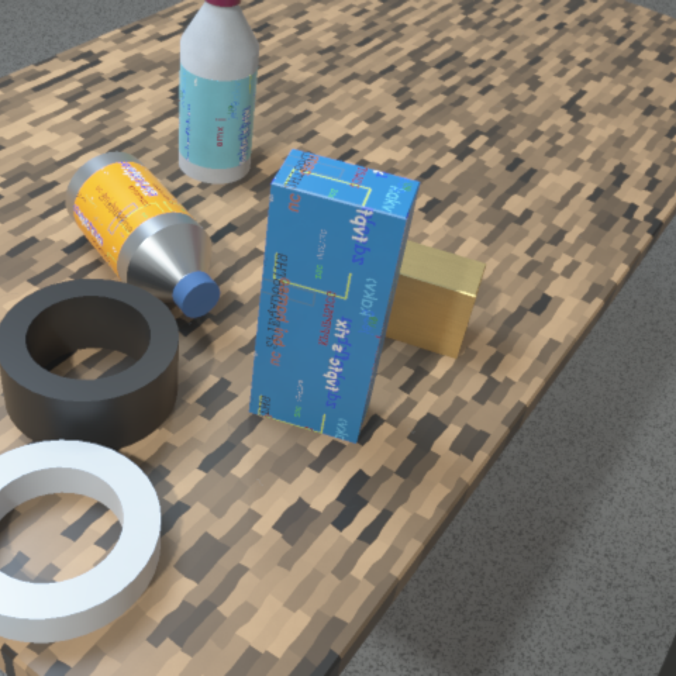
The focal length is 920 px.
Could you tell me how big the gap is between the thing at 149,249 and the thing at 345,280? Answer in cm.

5.6

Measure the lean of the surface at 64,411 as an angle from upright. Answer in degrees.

0

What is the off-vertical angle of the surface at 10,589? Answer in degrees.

90

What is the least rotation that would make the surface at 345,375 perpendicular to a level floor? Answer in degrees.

0

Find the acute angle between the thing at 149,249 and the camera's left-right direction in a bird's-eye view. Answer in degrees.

54

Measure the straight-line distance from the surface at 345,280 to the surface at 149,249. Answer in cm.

17.6

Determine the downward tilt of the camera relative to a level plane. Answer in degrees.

43

